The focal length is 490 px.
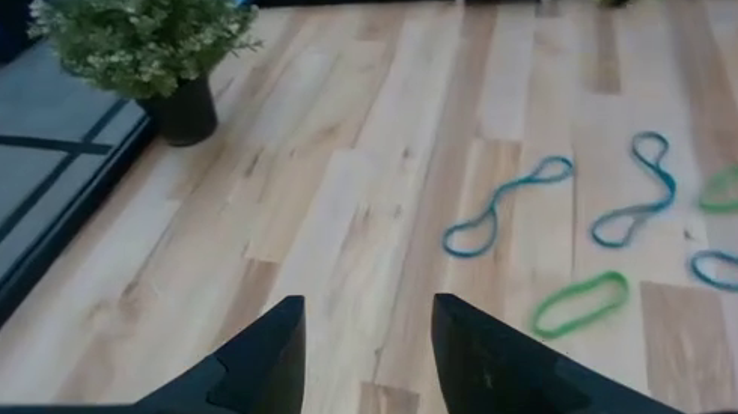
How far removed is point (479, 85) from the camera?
546 mm

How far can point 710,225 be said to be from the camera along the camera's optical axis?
381 mm

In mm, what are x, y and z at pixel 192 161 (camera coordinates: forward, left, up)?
(516, 192, 49)

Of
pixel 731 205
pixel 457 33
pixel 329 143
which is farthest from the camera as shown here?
pixel 457 33

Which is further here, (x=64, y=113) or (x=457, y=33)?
(x=64, y=113)

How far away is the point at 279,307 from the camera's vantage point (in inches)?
3.70

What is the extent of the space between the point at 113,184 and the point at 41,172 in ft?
6.243

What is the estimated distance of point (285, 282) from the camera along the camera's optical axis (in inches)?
15.29

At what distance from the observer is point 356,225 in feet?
1.391

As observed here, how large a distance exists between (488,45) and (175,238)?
1.381ft

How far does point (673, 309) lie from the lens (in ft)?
1.102

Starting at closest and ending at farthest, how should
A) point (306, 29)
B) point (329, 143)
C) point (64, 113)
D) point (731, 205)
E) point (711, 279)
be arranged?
point (711, 279)
point (731, 205)
point (329, 143)
point (306, 29)
point (64, 113)

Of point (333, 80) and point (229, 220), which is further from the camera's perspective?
point (333, 80)

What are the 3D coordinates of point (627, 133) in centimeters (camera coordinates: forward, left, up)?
(46.3, -23.2, 6.6)

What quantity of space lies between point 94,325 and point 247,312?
13.2 centimetres

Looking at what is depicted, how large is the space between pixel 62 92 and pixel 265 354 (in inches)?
118.55

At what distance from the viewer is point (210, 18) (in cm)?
43.6

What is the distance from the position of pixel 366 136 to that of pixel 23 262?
347 millimetres

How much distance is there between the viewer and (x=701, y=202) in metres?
0.397

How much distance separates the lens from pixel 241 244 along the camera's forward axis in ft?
1.385

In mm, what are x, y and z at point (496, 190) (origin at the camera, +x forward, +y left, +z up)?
(432, -108, 14)

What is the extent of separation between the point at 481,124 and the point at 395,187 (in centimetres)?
11.8
